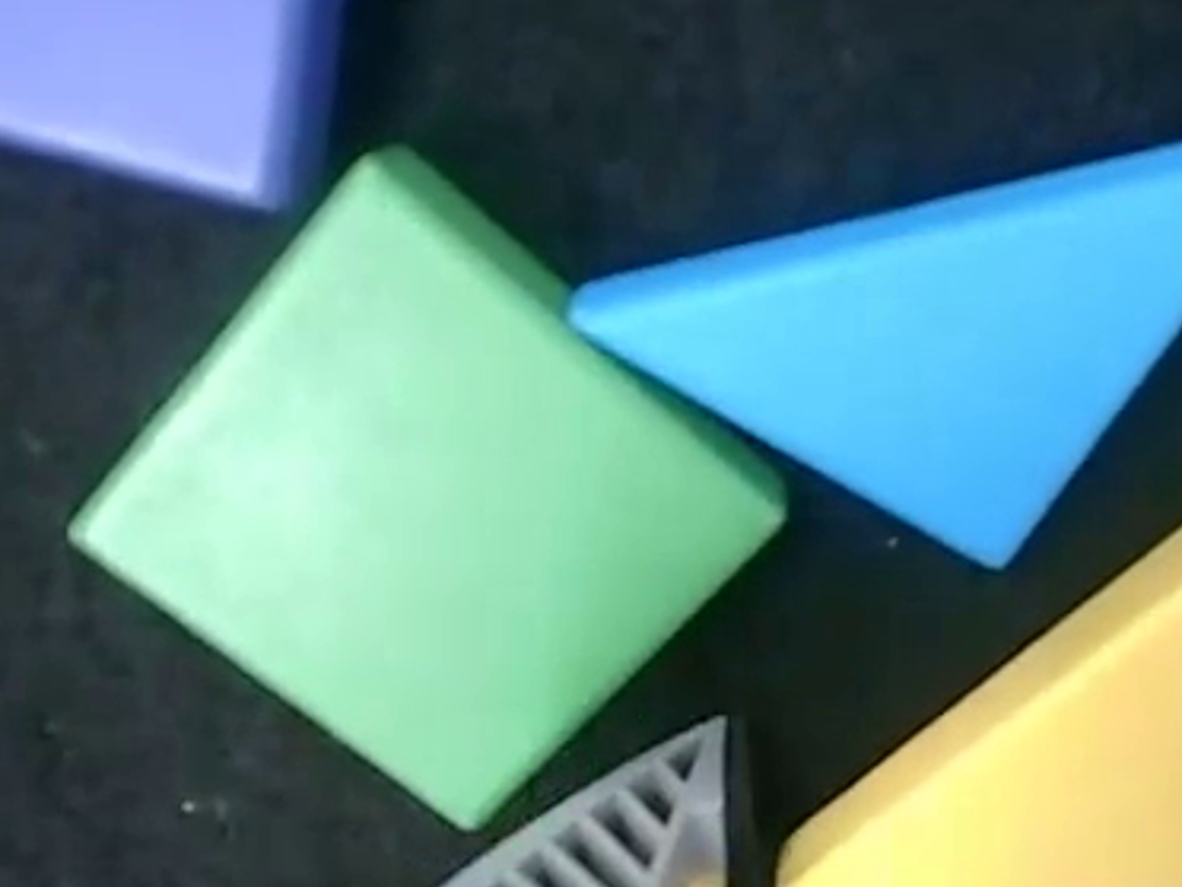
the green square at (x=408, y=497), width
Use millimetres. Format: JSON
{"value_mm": 33}

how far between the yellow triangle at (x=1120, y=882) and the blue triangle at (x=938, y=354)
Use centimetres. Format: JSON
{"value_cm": 4.4}

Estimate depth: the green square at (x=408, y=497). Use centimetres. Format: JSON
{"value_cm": 9.3}

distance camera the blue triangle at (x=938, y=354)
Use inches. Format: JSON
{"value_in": 3.6}

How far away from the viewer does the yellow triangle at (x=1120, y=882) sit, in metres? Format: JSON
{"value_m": 0.109}

